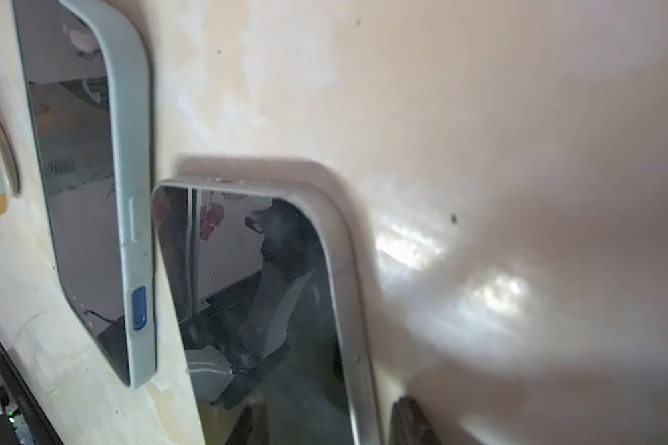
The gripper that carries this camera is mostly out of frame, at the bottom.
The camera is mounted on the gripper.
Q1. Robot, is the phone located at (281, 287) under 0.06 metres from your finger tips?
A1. Yep

